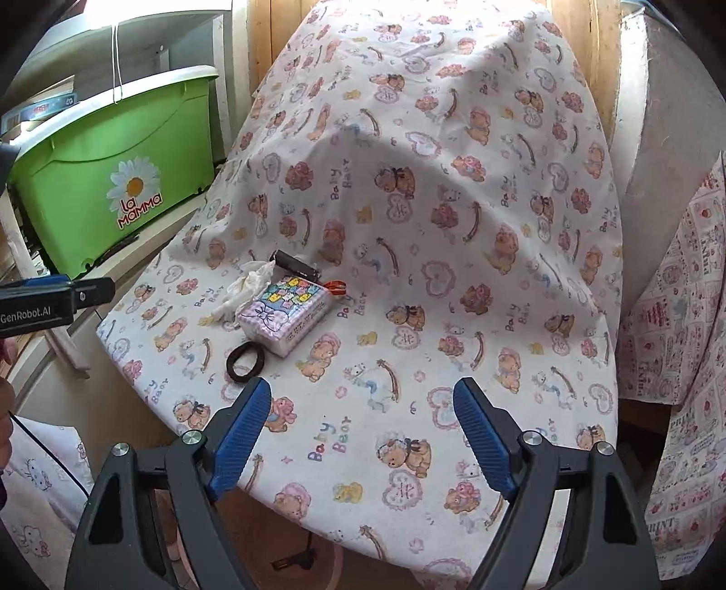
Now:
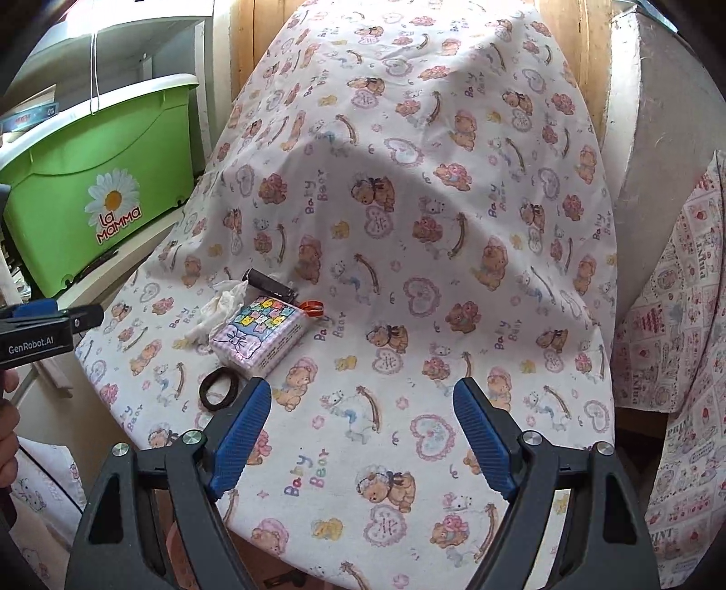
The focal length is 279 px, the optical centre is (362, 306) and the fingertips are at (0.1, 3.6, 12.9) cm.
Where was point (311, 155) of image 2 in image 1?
[336, 145]
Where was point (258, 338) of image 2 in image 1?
[285, 313]
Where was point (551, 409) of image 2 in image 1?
[557, 388]
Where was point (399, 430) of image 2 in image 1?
[416, 401]
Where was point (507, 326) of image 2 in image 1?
[518, 309]
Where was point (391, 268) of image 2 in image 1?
[410, 252]
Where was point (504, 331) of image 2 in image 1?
[514, 314]
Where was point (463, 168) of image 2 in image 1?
[478, 160]
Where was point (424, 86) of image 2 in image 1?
[442, 83]
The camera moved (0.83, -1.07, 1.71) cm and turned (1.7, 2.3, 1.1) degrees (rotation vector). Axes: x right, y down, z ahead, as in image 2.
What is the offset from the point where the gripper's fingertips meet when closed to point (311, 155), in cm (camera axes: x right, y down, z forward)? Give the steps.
Same point in image 1: (336, 145)
Lens distortion: too large to triangulate
Depth ≈ 20.8 cm
Right of the camera ≈ -4.3 cm
Down from the camera ≈ -12.6 cm
Offset = (right, down, depth) - fingertips = (-4.3, -12.6, 20.8) - (0.1, 3.6, 12.9) = (-4.4, -16.2, 7.9) cm
Between the fingers? no
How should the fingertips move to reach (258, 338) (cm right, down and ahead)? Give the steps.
Same point in image 1: (285, 313)
Lens distortion: too large to triangulate
Depth ≈ 20.3 cm
Right of the camera ≈ -8.0 cm
Down from the camera ≈ 2.5 cm
Offset = (right, down, depth) - fingertips = (-8.0, 2.5, 20.3) - (0.1, 3.6, 12.9) = (-8.1, -1.1, 7.4) cm
Between the fingers? no
